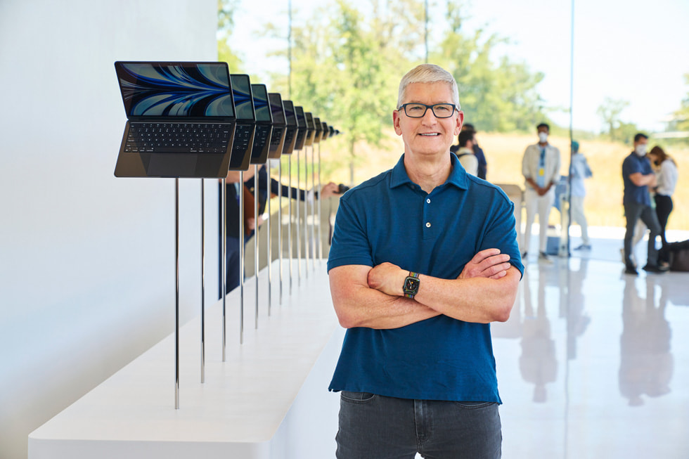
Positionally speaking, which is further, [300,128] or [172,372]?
[300,128]

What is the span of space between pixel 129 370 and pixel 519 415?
2023mm

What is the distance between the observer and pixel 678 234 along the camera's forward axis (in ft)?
28.5

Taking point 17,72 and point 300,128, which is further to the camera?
point 300,128

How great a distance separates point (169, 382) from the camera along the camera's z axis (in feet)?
6.61

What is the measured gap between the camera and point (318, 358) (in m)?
2.32

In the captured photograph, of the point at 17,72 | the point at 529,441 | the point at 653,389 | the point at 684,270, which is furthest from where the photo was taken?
the point at 684,270

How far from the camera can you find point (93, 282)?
2621 millimetres

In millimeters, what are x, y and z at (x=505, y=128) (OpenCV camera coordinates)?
(2434, -1527, 9445)

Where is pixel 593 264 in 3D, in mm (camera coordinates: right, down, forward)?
(3495, 493, 8781)

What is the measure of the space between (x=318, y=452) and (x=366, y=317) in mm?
1024

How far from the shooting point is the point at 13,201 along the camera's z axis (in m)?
2.04

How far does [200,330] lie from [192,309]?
158 centimetres

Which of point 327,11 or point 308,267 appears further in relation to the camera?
point 327,11

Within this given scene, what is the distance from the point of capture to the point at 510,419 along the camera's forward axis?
10.5ft

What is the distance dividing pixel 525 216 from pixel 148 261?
22.9 feet

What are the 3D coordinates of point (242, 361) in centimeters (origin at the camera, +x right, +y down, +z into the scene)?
(-36, 47, 223)

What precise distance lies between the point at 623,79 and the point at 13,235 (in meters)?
8.98

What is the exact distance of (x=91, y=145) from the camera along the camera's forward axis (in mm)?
2568

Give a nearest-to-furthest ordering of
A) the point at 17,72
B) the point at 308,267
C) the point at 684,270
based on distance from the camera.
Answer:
1. the point at 17,72
2. the point at 308,267
3. the point at 684,270

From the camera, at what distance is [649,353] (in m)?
4.40

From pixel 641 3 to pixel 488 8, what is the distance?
7.02ft

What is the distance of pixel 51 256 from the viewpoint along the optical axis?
228 cm
